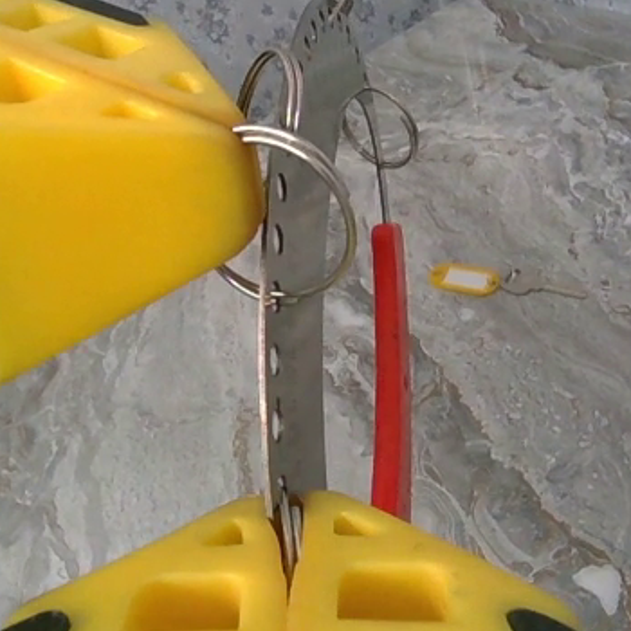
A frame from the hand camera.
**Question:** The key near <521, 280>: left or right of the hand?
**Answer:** right

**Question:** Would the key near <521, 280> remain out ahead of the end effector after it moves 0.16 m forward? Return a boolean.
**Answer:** true

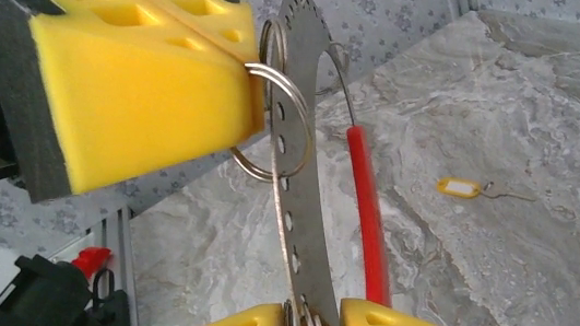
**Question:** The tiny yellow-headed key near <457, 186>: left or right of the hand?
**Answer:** right

